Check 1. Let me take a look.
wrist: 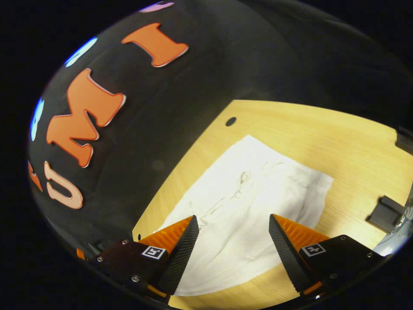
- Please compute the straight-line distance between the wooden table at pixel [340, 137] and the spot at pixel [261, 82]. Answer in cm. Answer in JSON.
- {"answer_cm": 59.5}
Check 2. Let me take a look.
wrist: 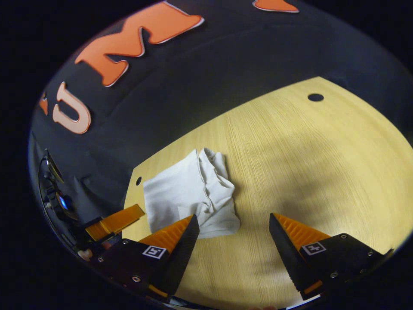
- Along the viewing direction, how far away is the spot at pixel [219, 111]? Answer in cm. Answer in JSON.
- {"answer_cm": 52.9}
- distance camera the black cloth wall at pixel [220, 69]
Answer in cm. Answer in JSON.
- {"answer_cm": 36.1}
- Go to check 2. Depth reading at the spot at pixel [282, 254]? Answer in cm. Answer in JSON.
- {"answer_cm": 7.3}
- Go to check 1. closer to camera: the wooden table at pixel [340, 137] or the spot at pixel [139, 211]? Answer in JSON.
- {"answer": "wooden table at pixel [340, 137]"}
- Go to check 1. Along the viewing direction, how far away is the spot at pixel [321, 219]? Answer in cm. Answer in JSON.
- {"answer_cm": 14.4}
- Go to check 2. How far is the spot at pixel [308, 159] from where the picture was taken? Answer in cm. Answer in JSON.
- {"answer_cm": 22.7}
